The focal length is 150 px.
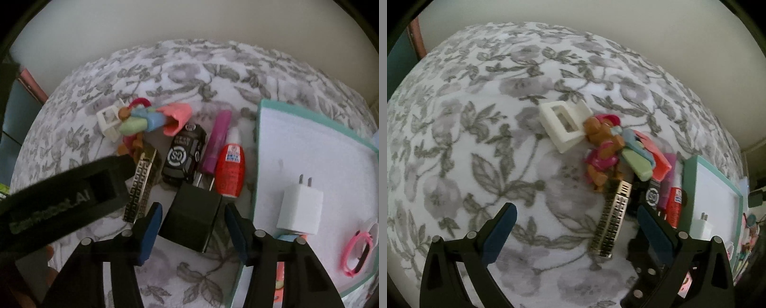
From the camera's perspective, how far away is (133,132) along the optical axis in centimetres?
11.4

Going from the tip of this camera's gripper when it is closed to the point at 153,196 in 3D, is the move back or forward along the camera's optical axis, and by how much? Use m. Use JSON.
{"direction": "forward", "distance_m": 0.022}

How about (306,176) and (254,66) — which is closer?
(306,176)

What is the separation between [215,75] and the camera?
0.20 m

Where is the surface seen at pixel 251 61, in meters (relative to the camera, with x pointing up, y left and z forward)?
(0.213, -0.120, 0.219)

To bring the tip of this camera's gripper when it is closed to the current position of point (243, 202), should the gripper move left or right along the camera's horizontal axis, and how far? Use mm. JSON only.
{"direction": "right", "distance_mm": 49}

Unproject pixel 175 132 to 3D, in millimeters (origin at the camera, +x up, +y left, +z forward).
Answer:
(30, 15, 127)

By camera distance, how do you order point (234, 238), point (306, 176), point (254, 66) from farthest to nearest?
1. point (254, 66)
2. point (306, 176)
3. point (234, 238)

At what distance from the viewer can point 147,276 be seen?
0.12 meters

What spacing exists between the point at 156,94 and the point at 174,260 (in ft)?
0.76

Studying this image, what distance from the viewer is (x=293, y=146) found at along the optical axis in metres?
0.14

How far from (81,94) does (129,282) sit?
43.9 centimetres

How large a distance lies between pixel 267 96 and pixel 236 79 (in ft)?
0.19

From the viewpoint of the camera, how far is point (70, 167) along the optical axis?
185 millimetres

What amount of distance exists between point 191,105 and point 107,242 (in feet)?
0.60

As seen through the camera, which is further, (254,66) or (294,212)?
(254,66)

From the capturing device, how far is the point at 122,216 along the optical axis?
12.6 centimetres

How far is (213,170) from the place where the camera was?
139 mm

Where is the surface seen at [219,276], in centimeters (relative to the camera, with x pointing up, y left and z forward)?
(-10.8, -2.6, 11.2)

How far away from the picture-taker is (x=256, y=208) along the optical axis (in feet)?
0.42

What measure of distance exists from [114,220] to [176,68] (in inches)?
10.21

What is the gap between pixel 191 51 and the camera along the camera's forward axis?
0.834 feet

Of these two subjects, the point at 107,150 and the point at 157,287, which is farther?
the point at 107,150

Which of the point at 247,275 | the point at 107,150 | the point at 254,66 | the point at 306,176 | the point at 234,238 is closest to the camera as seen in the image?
the point at 234,238

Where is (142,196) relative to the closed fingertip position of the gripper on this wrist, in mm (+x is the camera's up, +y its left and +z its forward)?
(8, 49, 5)

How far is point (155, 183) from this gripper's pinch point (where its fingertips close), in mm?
52

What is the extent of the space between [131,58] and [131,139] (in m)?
0.32
